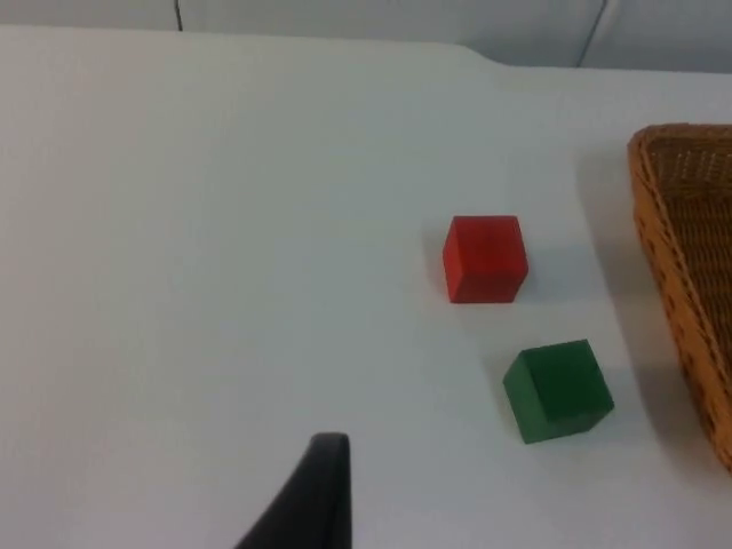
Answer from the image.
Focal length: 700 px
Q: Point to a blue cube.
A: There isn't a blue cube in this view.
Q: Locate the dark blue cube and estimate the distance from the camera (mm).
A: I can't answer that: there isn't a dark blue cube in the photo.
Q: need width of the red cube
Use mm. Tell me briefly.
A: About 64 millimeters, judging by the image.
